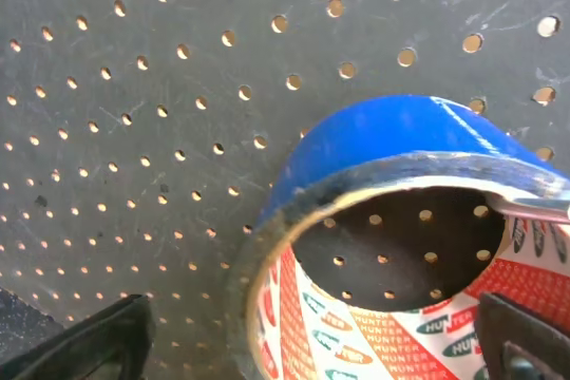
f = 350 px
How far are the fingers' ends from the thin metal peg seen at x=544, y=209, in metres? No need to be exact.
0.06 m away.
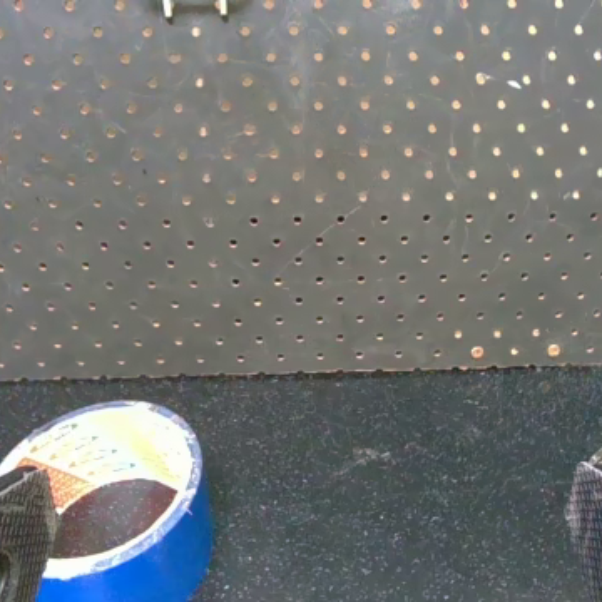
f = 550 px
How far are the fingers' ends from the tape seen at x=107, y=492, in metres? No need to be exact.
0.22 m away.
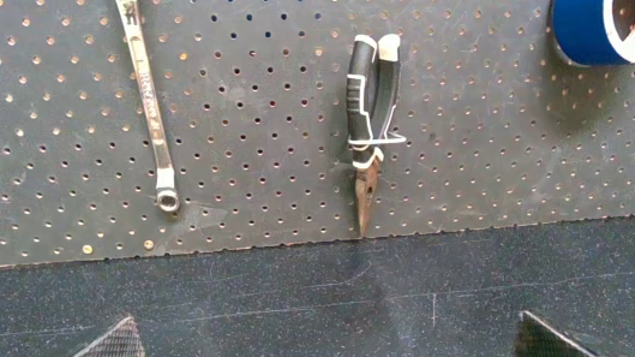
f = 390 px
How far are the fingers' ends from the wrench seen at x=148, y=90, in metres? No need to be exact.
0.26 m away.
